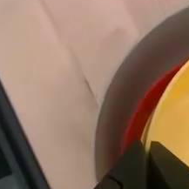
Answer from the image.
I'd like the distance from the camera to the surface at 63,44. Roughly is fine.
0.21m

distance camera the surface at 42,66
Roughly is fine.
0.21m

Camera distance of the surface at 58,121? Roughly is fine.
0.21m

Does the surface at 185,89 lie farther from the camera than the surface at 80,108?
No

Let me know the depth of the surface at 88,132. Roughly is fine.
0.20m

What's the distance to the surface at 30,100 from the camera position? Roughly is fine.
0.21m

